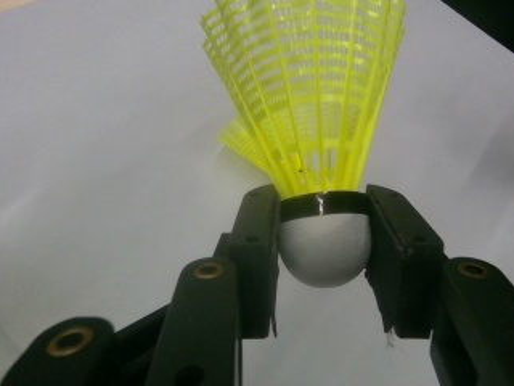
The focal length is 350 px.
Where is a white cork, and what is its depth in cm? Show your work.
Position in the image: (325, 251)
Edges: (324, 214), (324, 287)
Span in pixels = 287 - 214 = 73 px
Actual span ≈ 1.9 cm
Depth = focal length * actual span / span in pixels = 350 * 1.9 / 73 = 9.1 cm
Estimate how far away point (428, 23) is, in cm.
43.2
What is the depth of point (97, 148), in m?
0.26
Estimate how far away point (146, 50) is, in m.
0.31
